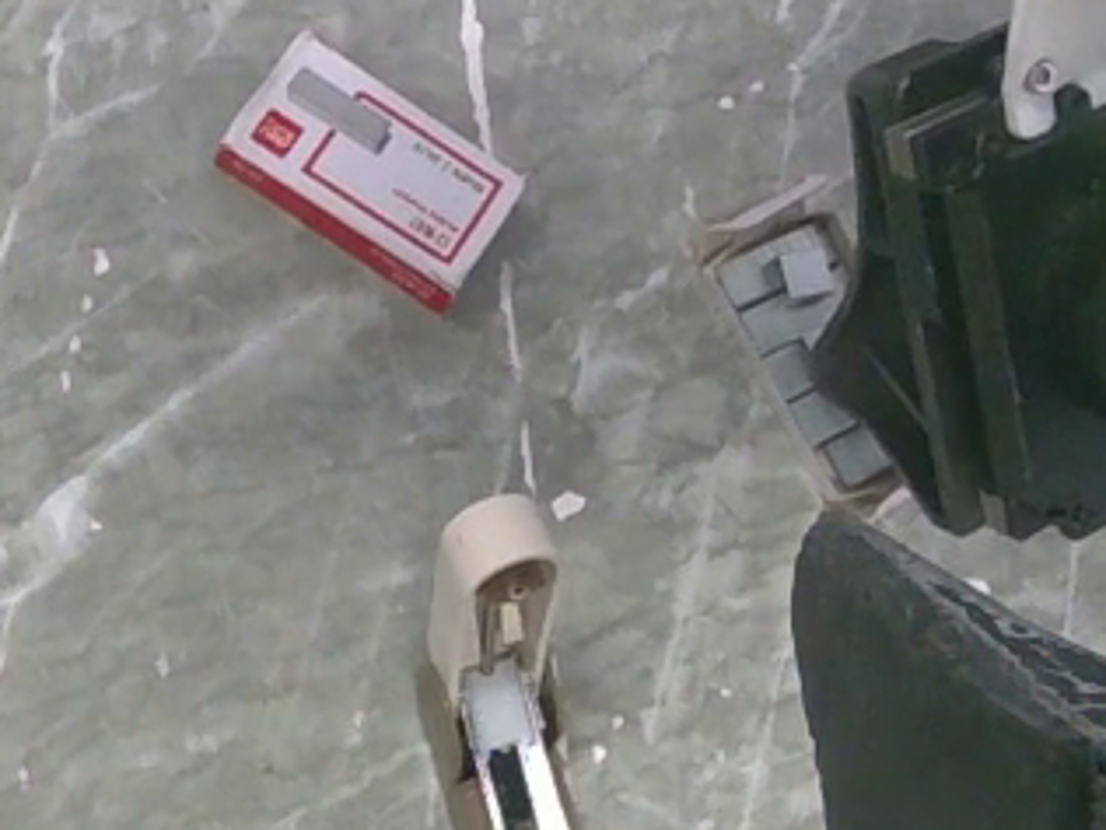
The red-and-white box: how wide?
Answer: 3.9 centimetres
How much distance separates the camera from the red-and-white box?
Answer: 37.1 centimetres
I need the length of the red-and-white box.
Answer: 6.7 centimetres
